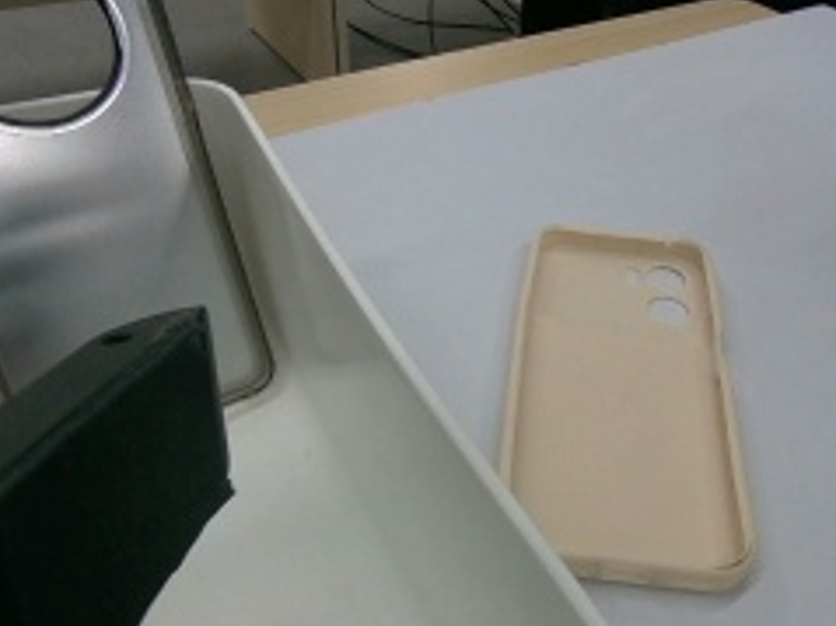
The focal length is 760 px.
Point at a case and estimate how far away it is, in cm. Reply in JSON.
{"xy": [620, 452], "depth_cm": 26.6}
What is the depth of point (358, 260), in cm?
33.9
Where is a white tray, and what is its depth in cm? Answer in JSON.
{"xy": [376, 582], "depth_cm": 22.0}
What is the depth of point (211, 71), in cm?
189.7
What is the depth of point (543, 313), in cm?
32.1
